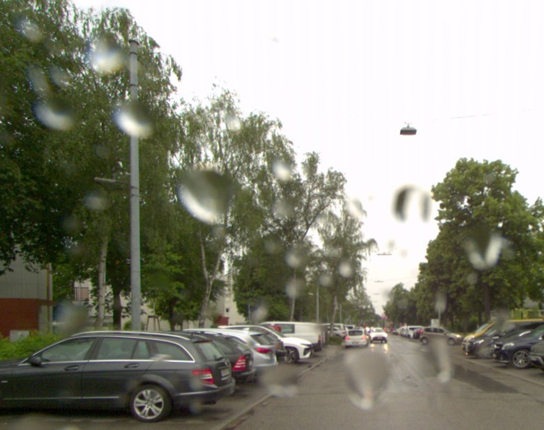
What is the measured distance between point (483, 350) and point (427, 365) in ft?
15.0

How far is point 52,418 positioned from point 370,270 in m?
33.2

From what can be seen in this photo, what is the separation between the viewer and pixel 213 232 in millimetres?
34167

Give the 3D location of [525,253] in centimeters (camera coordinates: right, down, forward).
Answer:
(1689, 215, 2846)

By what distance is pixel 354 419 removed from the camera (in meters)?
7.74

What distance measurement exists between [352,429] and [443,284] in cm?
4559

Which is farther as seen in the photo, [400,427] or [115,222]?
[115,222]

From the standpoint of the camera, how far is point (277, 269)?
3555 centimetres

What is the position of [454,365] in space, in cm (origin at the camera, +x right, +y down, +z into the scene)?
(777, 616, 1797)

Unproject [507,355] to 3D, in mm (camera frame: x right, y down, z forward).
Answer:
(8488, 4848, 14885)

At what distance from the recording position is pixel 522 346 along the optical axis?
14.8 meters

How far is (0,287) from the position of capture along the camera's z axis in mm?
37641

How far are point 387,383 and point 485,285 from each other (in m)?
21.4

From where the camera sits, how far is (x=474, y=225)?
29892 millimetres

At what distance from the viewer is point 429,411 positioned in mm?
7970

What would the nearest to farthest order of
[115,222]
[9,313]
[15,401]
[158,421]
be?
[158,421]
[15,401]
[115,222]
[9,313]

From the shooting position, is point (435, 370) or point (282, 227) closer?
point (435, 370)

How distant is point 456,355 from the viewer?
2372cm

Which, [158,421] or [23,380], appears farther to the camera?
[23,380]

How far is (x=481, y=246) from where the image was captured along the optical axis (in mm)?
28972

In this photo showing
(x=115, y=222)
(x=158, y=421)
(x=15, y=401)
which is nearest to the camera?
(x=158, y=421)

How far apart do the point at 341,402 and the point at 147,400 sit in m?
4.24

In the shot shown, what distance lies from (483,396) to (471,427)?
367 cm
